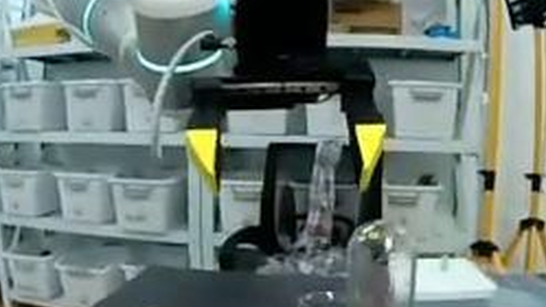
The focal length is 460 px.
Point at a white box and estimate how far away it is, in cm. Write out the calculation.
Location: (428, 104)
Edges: (394, 109), (458, 112)
Span in the image = √((458 - 394)² + (112 - 109)²) = 64 px
Actual span ≈ 26.3 cm
Depth = focal length · actual span / span in the image = 460 · 26.3 / 64 = 189.0 cm
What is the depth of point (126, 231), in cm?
185.6
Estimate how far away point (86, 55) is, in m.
2.119
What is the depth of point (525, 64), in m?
2.269
